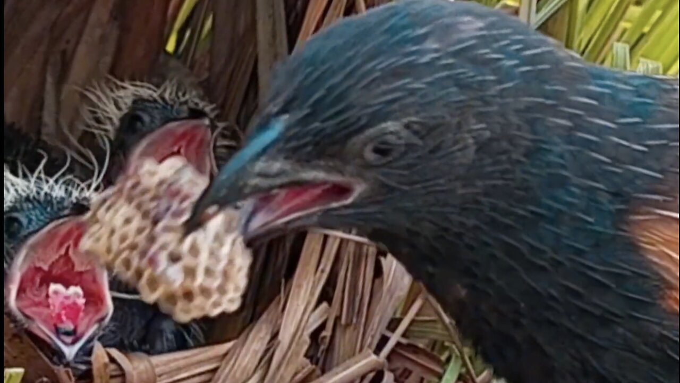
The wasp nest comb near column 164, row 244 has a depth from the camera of 15.7 in.
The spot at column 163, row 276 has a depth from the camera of 15.7 in.
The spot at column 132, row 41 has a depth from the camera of 15.9 in.
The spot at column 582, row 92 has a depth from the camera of 11.8 in.
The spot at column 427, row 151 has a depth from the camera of 11.6 in.
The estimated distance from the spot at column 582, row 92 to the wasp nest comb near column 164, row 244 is 5.3 in.
